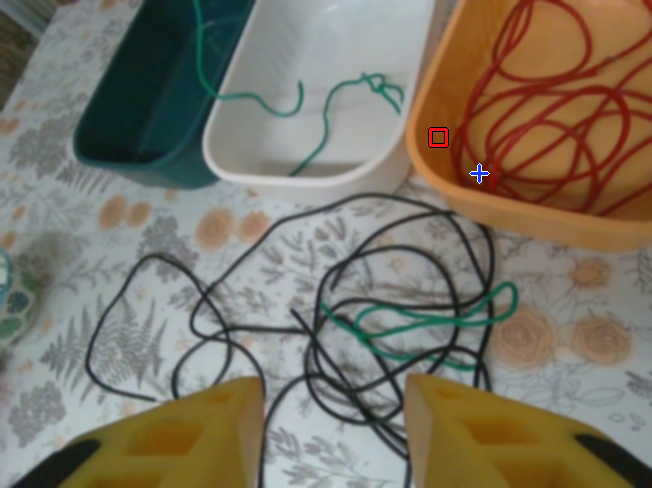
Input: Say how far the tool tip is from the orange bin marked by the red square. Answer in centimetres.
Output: 22.1 cm
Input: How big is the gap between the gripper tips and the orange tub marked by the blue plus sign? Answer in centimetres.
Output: 22.9 cm
